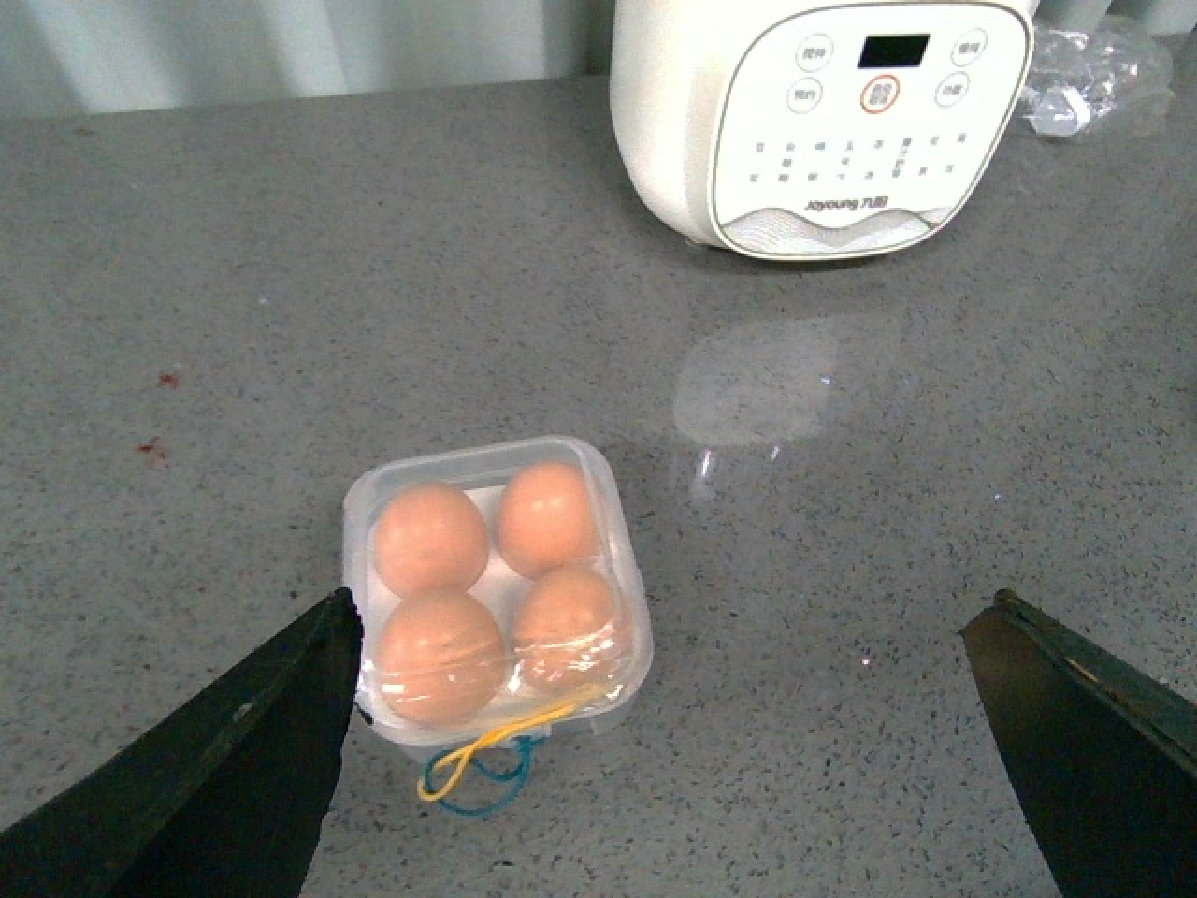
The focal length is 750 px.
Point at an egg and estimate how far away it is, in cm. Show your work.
Pixel: (431, 534)
Edges: (374, 544), (487, 531)
Size in pixels = √((487 - 374)² + (544 - 531)²) = 114 px
Real size ≈ 3.9 cm
Distance = focal length × real size / size in pixels = 750 × 3.9 / 114 = 25.7 cm
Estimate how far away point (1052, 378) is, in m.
0.398
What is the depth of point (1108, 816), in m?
0.078
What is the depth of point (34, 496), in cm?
33.3
